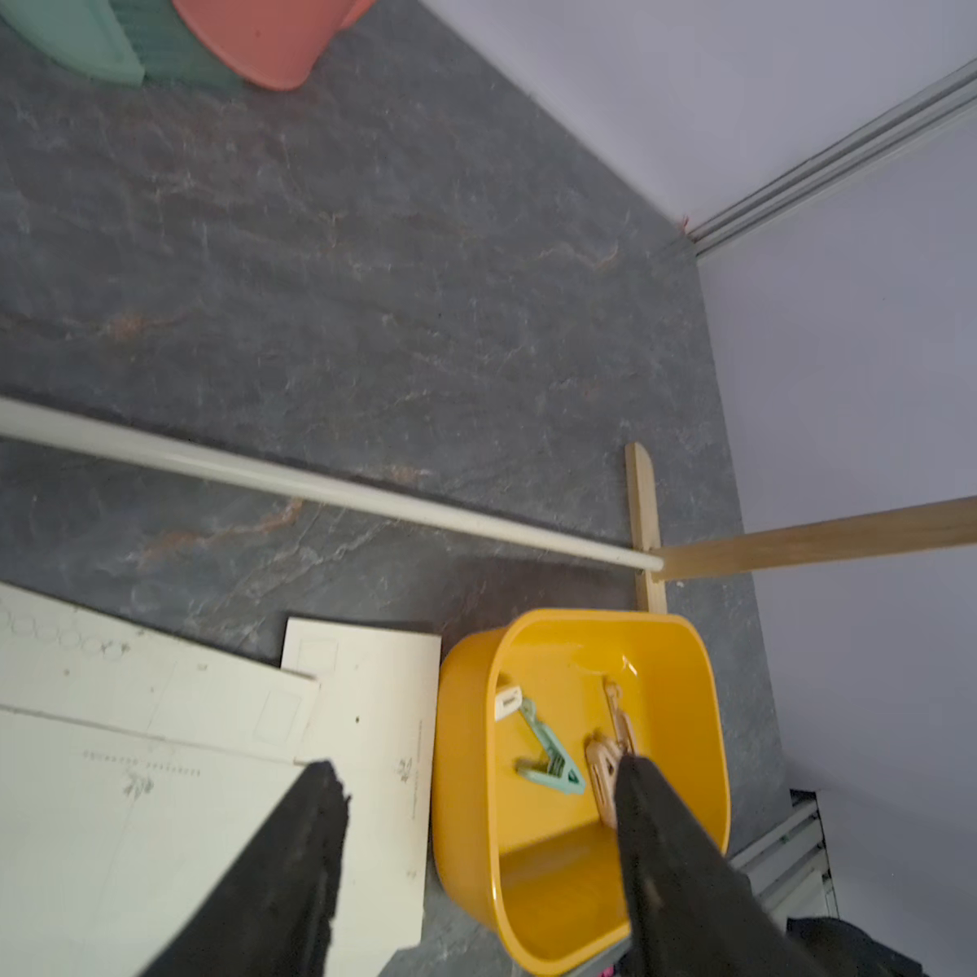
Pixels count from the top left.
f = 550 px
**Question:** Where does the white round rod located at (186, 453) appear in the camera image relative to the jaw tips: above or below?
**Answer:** above

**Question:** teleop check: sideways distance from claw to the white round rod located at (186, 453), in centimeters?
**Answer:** 13 centimeters to the left

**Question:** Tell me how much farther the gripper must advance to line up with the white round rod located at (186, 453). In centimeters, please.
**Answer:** 16 centimeters

